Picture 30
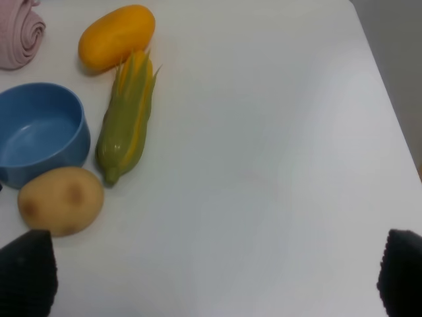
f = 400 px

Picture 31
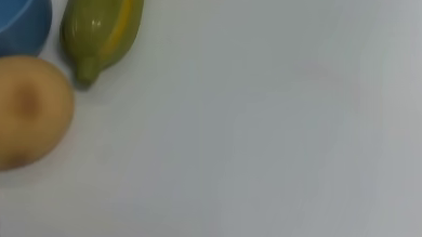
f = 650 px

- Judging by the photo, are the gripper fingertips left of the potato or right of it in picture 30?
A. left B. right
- B.
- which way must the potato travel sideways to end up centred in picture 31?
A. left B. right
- B.
